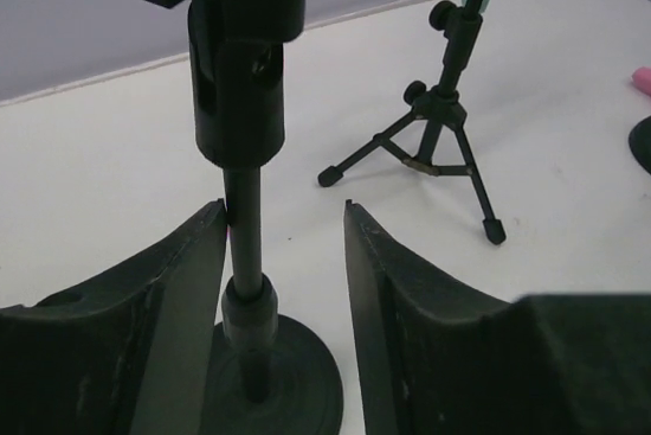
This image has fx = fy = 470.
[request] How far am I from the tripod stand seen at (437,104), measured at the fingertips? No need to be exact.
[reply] 24 centimeters in a straight line.
